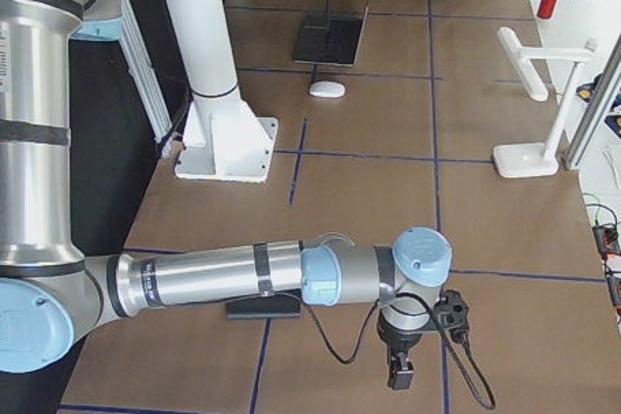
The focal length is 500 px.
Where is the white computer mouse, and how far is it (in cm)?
(326, 89), 163.1 cm
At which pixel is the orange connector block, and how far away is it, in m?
(618, 278), 1.298 m
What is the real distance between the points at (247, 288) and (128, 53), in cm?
83.3
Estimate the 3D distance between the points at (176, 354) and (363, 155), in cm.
77.0
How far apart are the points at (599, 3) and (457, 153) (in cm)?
134.0
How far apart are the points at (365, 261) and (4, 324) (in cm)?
41.8
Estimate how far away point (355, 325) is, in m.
1.149
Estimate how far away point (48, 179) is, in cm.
57.4
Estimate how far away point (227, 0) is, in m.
1.136
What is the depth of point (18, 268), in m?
0.560
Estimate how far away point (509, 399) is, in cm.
104.6
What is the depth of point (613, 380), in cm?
107.3
